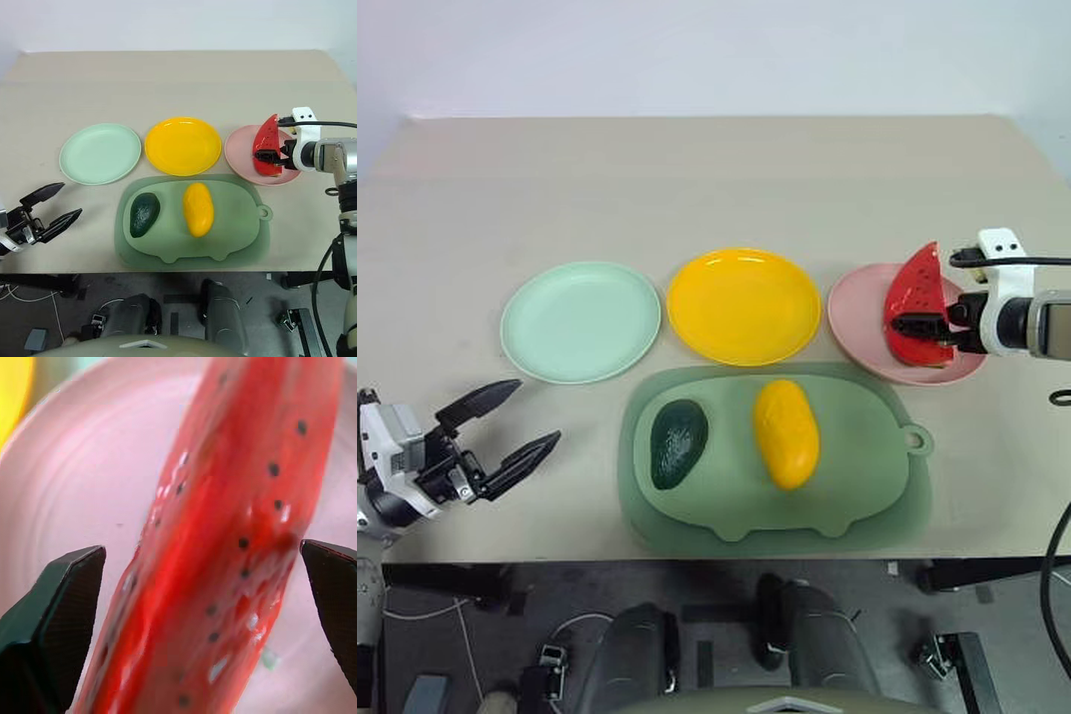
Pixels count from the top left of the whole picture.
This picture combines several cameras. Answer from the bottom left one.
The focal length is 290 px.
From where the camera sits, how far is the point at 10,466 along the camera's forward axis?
0.154m

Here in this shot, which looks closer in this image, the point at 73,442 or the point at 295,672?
the point at 295,672

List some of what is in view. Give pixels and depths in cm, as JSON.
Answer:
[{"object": "watermelon wedge", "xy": [240, 542], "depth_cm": 8.3}]

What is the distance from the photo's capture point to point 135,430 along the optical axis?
160 millimetres

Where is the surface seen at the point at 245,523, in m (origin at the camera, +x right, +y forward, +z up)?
(0.019, 0.083, 0.003)

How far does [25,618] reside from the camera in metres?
0.061

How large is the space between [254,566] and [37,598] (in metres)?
0.059

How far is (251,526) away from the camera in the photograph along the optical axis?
0.085 metres

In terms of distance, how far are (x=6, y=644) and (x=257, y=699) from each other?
0.346 ft

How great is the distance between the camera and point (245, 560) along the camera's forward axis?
0.085 meters

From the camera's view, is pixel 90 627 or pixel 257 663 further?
pixel 257 663

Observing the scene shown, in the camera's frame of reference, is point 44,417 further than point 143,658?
Yes

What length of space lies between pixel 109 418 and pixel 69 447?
27 mm

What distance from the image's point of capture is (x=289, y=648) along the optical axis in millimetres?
127

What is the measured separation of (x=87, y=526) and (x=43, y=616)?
0.099m

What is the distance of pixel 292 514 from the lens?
0.095m

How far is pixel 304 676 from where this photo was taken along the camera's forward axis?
0.123m

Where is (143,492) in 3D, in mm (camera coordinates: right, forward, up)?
(-19, 156, 23)
